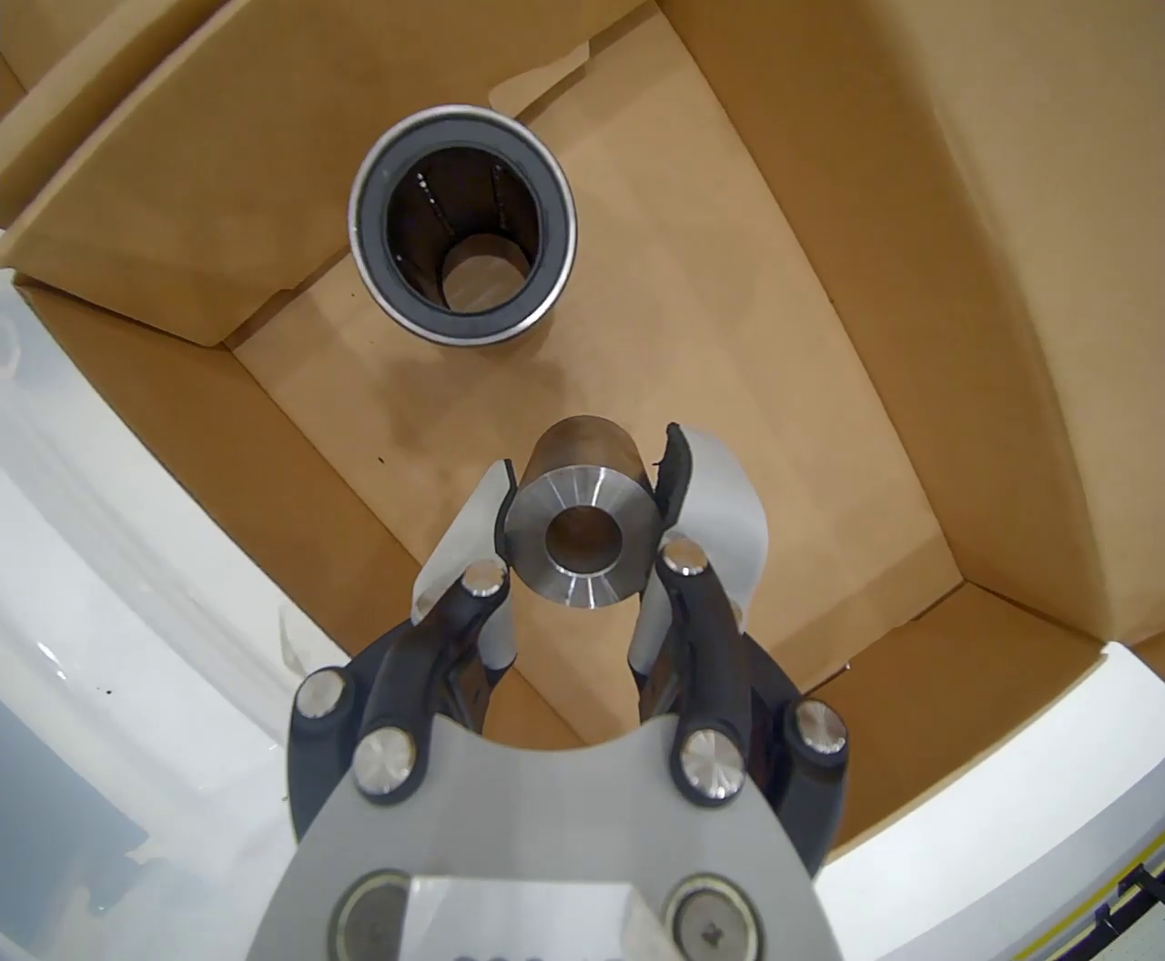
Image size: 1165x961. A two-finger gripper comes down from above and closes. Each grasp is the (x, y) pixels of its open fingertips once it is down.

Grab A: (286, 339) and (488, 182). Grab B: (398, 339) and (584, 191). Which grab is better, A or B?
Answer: B

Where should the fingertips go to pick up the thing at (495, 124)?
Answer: [[382, 335], [591, 182]]

